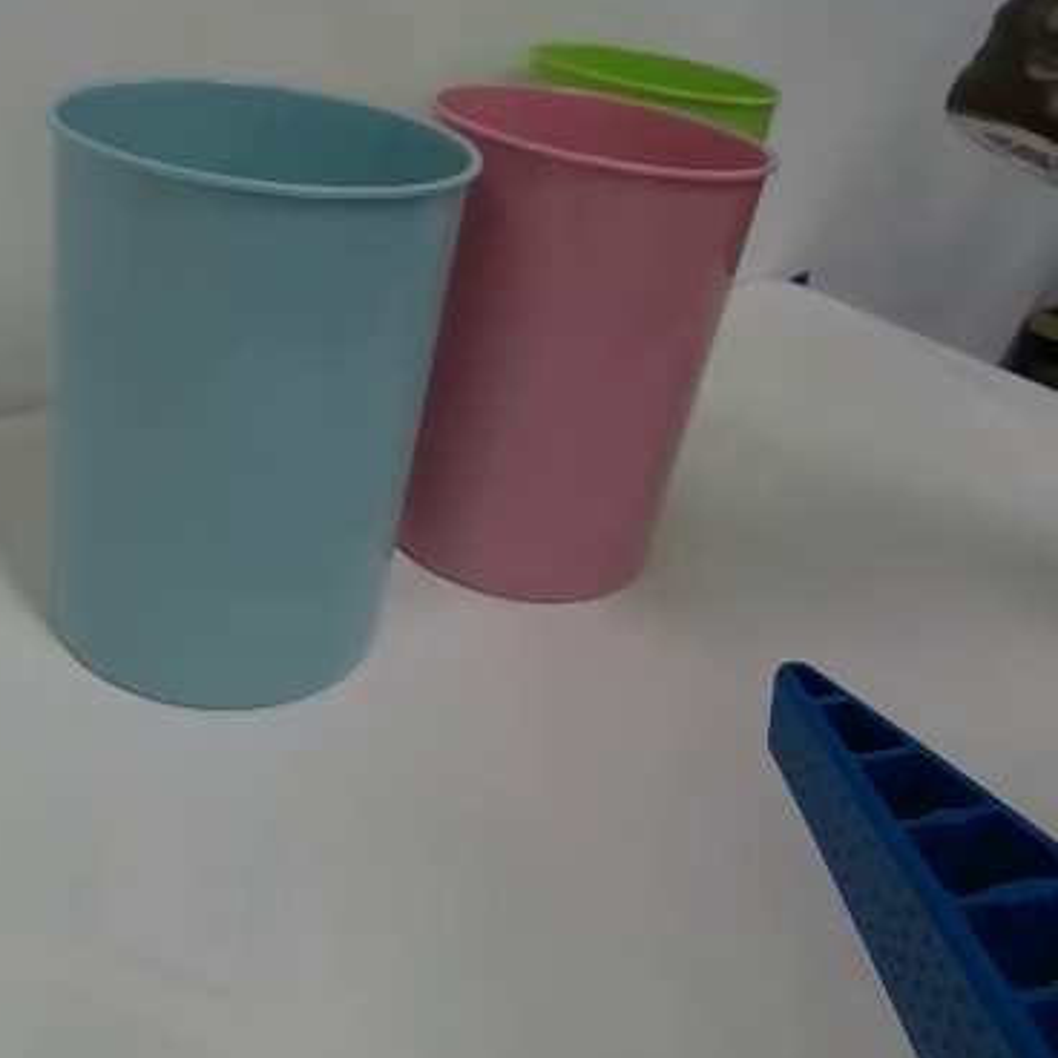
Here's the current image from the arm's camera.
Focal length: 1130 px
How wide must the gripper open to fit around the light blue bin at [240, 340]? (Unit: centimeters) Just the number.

13.3

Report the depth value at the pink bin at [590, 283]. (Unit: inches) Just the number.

18.1

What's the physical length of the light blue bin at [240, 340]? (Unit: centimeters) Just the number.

25.7

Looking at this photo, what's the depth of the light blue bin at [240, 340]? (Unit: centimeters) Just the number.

36.4

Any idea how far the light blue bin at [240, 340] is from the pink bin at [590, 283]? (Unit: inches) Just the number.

6.5

